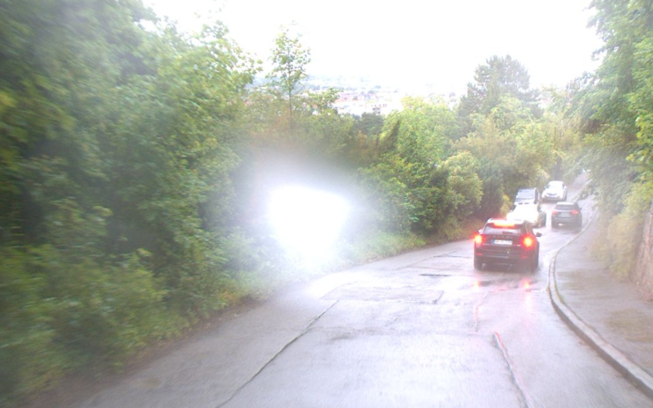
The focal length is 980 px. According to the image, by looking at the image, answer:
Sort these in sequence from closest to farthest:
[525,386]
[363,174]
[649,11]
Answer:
[525,386] → [649,11] → [363,174]

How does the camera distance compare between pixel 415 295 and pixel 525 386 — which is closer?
pixel 525 386

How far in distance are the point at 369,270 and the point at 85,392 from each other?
713 inches

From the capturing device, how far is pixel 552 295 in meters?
20.7

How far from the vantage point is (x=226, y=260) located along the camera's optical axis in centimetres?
1694

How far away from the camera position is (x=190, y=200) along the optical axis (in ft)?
47.2

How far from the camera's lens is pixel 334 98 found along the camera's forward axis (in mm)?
31890

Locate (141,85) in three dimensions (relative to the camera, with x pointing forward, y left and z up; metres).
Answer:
(13.58, 2.46, 1.51)

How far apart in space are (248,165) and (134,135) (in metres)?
7.92

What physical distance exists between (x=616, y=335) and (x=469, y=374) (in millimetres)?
3124

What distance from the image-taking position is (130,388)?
9239mm

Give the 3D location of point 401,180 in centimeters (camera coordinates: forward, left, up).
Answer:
(3976, -302, 89)

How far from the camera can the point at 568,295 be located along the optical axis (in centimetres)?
1854

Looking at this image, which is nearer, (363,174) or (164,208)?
(164,208)

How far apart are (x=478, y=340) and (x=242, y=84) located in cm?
801

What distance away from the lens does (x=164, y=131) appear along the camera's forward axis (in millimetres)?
12707

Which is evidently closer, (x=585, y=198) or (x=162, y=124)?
(x=162, y=124)

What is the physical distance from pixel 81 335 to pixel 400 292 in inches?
467

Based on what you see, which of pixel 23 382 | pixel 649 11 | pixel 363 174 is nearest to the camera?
pixel 23 382

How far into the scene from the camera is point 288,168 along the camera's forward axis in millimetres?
24285

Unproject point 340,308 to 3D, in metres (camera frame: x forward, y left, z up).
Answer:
(17.11, -0.25, -1.73)

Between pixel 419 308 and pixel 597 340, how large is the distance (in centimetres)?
589

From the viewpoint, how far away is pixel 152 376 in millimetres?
9880
